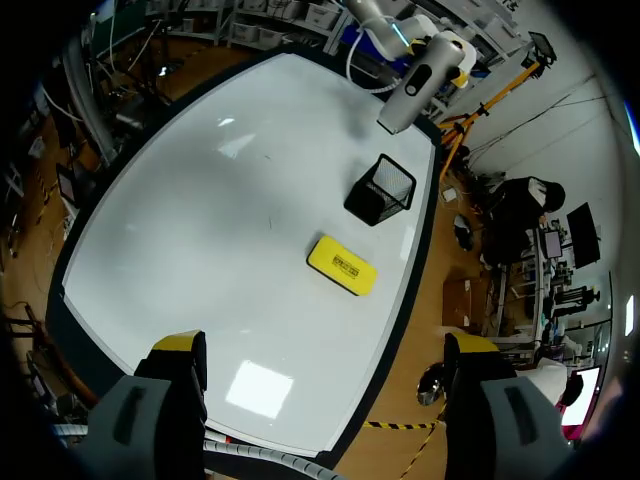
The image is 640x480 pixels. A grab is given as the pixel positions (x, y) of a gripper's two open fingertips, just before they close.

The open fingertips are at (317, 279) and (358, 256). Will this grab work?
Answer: Yes

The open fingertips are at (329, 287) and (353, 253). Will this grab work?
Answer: Yes

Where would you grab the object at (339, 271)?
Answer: [[324, 290], [354, 249]]

